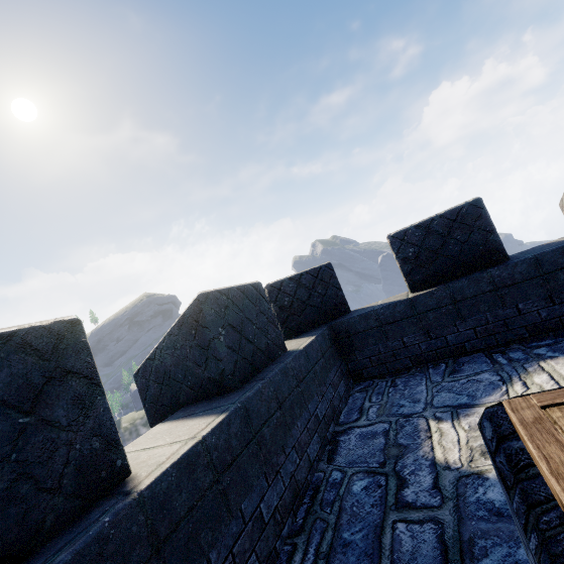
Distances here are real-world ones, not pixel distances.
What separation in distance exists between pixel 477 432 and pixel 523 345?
2058 millimetres

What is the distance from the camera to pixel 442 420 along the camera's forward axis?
3223mm

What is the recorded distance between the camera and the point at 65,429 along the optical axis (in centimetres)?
162

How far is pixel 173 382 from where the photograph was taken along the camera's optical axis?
3246 mm

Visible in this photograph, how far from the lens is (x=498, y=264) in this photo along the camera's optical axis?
14.9 ft

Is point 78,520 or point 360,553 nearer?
point 78,520

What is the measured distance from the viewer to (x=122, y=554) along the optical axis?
1.40 metres

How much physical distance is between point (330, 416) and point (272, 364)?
1.03 meters

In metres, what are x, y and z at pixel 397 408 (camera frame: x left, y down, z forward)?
(-1.33, 1.48, 3.84)

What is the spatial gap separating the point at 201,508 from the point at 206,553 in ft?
0.69

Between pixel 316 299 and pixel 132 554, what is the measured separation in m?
4.47

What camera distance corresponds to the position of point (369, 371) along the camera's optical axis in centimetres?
512

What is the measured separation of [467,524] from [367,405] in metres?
2.25

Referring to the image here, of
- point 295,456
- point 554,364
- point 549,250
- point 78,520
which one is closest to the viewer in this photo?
point 78,520

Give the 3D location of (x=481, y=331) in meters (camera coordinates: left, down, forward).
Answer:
(-2.71, 0.68, 4.52)

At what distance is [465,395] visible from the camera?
3.54 metres

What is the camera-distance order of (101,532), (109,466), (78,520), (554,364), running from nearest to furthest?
(101,532) → (78,520) → (109,466) → (554,364)

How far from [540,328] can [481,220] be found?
5.20 feet

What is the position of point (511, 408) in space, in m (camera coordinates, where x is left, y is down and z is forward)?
(-2.01, 1.11, 2.93)

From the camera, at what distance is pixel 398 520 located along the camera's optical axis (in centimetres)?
221

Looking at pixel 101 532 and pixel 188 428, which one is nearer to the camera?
pixel 101 532

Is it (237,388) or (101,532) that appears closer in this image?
(101,532)

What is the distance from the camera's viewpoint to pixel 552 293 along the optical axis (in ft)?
13.8
